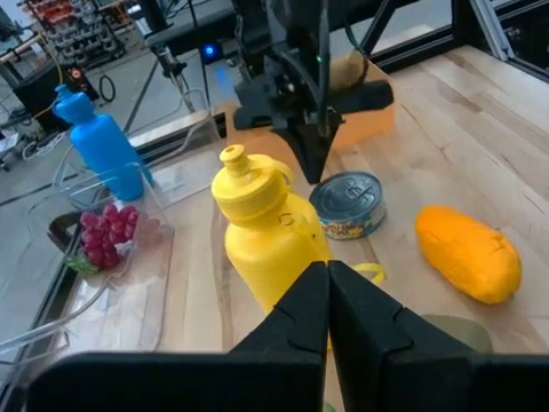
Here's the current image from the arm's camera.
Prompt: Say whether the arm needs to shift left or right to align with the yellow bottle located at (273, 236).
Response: Left for the yellow bottle located at (273, 236).

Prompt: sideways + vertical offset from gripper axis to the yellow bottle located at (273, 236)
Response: Go 2 cm left and 5 cm down.

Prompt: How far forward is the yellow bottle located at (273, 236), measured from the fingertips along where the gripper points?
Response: It's 13 cm.

